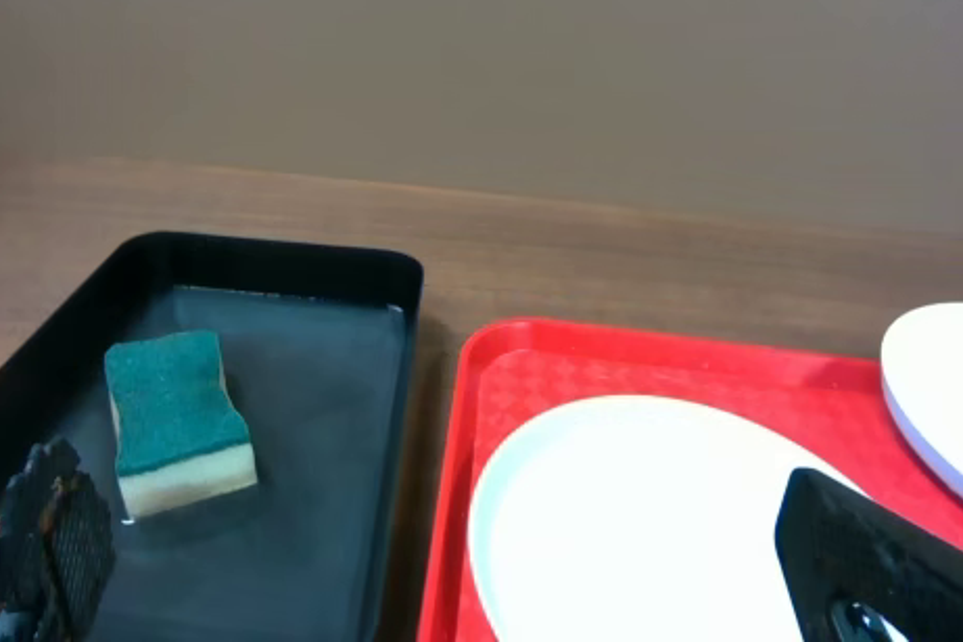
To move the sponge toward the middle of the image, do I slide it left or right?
Right
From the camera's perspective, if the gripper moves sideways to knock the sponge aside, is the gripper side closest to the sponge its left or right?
Left
